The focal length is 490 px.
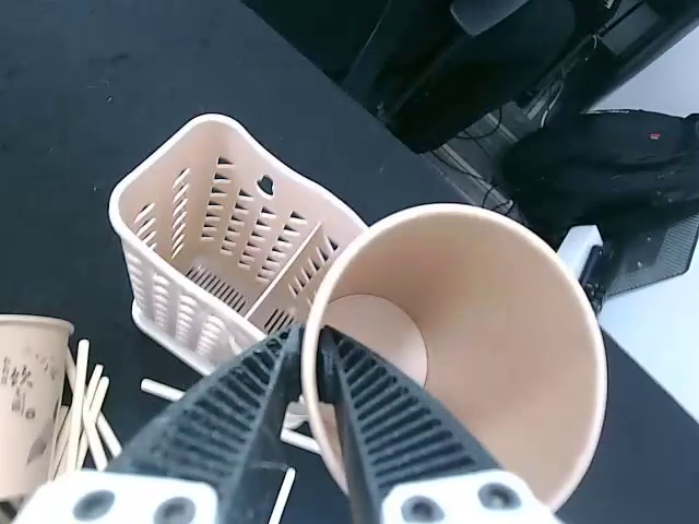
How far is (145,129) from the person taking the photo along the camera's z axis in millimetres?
375

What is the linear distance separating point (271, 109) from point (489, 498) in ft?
1.26

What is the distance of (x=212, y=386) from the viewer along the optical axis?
10.2 cm

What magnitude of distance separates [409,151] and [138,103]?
0.23m

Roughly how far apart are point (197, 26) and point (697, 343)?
2.759 feet

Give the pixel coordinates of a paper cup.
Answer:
(481, 328)

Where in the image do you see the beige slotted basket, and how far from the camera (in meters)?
[220,251], 0.342 meters

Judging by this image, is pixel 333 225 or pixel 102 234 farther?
pixel 102 234

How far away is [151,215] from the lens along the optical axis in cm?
24.8

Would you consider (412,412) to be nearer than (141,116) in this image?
Yes

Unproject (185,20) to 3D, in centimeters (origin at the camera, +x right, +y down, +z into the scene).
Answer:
(-13.2, -19.6, 41.6)

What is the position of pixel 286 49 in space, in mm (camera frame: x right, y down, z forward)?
(-50, -181, 440)

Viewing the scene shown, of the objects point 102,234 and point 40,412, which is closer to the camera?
point 40,412

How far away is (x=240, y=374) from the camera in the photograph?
10.7cm

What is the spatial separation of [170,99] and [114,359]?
0.20 metres

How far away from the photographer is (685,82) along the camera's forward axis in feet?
3.34

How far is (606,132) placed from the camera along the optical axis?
1.03m

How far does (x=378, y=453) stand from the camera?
0.09 m

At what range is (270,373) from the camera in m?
0.11
